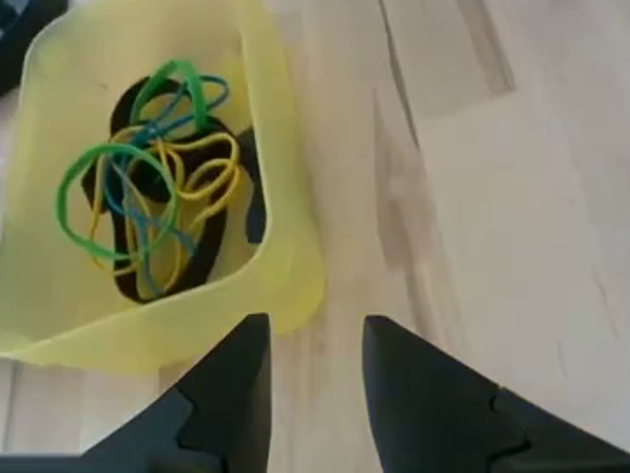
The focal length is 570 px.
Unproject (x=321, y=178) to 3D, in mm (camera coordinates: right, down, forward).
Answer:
(3, -26, 257)

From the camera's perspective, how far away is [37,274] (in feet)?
0.766

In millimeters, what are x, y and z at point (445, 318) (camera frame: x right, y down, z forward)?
(47, 30, 209)

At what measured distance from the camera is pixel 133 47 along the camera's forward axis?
308 millimetres

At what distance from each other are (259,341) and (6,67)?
1.307 feet

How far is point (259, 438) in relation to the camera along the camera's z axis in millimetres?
82

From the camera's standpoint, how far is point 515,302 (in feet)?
0.663

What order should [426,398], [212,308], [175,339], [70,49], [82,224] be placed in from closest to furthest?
[426,398] → [212,308] → [175,339] → [82,224] → [70,49]

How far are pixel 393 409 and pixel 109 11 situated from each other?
0.903ft

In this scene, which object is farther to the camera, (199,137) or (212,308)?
(199,137)

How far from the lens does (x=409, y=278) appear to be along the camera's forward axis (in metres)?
0.221

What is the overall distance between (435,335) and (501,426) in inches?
5.68

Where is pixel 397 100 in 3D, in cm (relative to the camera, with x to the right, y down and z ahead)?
(3.6, -6.1, 26.0)

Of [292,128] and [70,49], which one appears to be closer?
[292,128]

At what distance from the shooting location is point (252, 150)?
25.3 centimetres

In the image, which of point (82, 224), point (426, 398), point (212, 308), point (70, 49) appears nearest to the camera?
point (426, 398)

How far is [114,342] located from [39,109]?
14.6 centimetres

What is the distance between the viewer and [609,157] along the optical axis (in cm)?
21.1

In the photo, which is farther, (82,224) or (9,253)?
(82,224)

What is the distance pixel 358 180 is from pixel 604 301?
0.105 m

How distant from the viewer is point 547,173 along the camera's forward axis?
21.8cm

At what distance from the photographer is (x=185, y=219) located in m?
0.259

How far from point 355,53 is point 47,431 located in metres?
0.236
